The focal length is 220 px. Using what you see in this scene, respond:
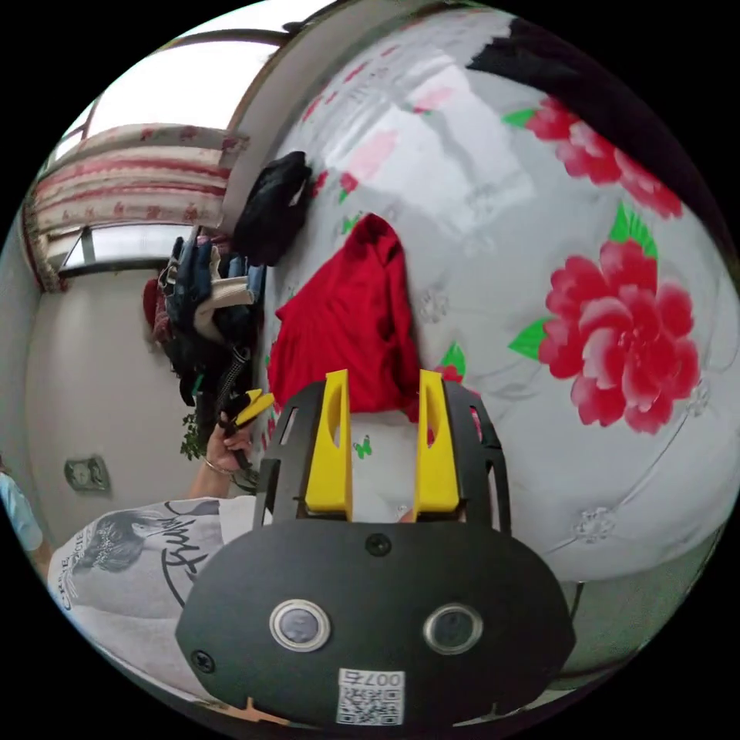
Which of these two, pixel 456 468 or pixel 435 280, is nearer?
pixel 456 468

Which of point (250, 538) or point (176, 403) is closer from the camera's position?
point (250, 538)

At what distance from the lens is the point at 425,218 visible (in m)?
0.183

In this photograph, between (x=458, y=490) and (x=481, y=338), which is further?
(x=481, y=338)

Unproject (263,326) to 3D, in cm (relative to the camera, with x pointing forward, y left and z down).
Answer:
(65.8, 35.7, -17.6)

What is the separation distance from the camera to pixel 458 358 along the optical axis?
0.563ft

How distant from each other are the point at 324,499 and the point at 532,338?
0.157m

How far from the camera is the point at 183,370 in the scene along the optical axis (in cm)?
64.1

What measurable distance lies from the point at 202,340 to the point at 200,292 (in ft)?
0.692

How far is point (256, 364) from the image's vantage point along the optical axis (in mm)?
749

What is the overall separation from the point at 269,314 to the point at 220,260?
0.288 m

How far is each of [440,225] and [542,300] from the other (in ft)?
0.393

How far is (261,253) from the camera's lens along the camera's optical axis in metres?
0.458

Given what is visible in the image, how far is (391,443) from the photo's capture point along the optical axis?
0.234 m

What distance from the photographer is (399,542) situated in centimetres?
4.5

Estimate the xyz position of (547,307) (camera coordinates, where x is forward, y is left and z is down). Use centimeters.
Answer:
(11.5, -12.1, -4.9)

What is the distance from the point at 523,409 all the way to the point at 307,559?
0.156 meters

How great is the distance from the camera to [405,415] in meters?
0.219

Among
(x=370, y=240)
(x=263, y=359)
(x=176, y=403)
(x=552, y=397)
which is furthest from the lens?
(x=176, y=403)

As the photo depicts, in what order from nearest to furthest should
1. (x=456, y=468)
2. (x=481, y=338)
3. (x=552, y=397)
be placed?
(x=456, y=468)
(x=552, y=397)
(x=481, y=338)

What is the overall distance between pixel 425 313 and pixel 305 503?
18.2cm

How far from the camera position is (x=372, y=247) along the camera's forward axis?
228mm

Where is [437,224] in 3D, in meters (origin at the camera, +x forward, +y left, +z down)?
(0.174, -0.065, -0.150)
